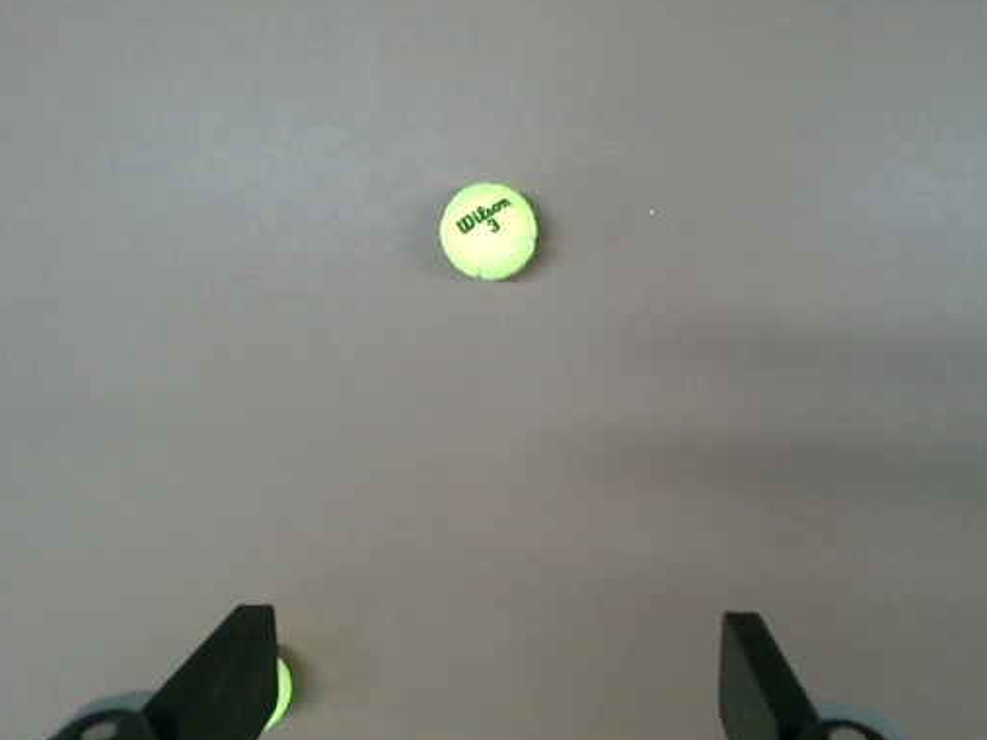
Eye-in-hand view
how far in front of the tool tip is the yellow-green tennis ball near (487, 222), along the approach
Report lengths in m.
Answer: 0.365 meters
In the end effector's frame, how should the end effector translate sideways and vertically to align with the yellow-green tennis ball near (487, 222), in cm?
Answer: 3.1 centimeters left and 13.0 centimeters up
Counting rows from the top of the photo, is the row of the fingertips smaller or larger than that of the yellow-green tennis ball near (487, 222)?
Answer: larger
